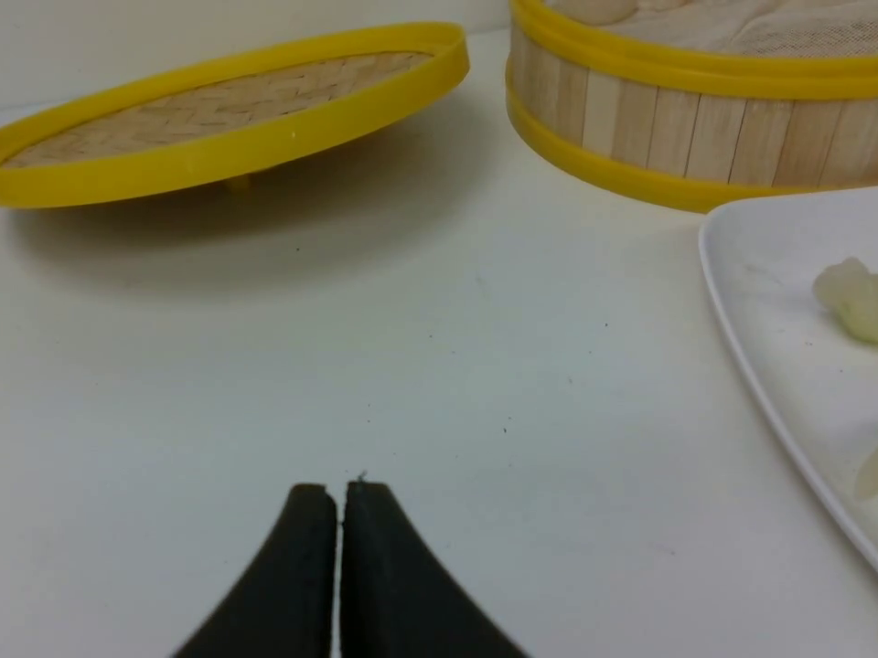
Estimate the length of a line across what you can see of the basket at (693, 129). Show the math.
Real size ≈ 7.2 cm
Opposite edges: (688, 210), (712, 53)
Size in pixels = √((712 - 688)² + (210 - 53)²) = 159 px
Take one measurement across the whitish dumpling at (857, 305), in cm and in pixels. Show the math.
Real size ≈ 2.8 cm
Opposite edges: (857, 260), (857, 338)
Size in pixels = 338 - 260 = 78 px
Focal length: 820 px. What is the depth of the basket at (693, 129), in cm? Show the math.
Distance = focal length · real size / size in pixels = 820 · 7.2 / 159 = 37.1 cm
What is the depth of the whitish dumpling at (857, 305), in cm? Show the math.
Distance = focal length · real size / size in pixels = 820 · 2.8 / 78 = 29.4 cm
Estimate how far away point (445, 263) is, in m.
0.381
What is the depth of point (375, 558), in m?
0.092
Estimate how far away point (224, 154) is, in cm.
31.6
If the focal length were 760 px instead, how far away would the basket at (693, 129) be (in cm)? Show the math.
Distance = focal length · real size / size in pixels = 760 · 7.2 / 159 = 34.4 cm
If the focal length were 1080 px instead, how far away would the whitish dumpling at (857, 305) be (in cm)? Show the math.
Distance = focal length · real size / size in pixels = 1080 · 2.8 / 78 = 38.8 cm
